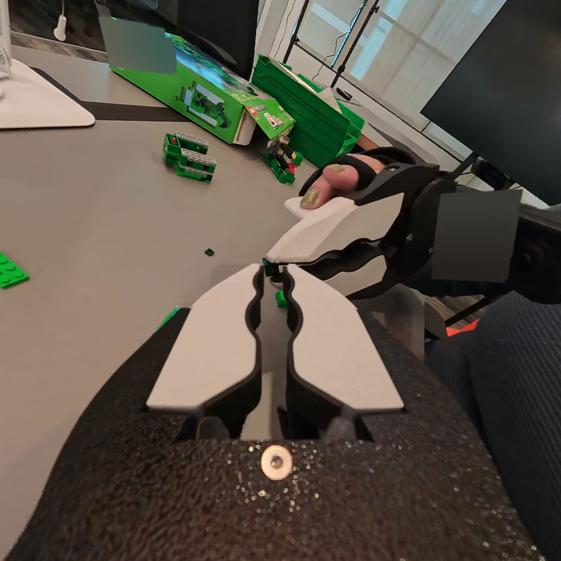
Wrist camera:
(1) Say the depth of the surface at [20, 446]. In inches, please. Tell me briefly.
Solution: The camera sees the surface at [20, 446] at a depth of 5.1 inches.
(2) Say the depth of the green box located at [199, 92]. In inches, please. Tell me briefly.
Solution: The camera sees the green box located at [199, 92] at a depth of 18.5 inches.
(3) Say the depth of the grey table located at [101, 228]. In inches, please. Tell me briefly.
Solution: The camera sees the grey table located at [101, 228] at a depth of 9.6 inches.
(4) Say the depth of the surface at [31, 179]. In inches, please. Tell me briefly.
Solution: The camera sees the surface at [31, 179] at a depth of 9.5 inches.
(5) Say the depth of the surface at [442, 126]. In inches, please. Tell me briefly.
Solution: The camera sees the surface at [442, 126] at a depth of 92.5 inches.
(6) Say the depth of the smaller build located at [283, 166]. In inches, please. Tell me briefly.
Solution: The camera sees the smaller build located at [283, 166] at a depth of 20.5 inches.
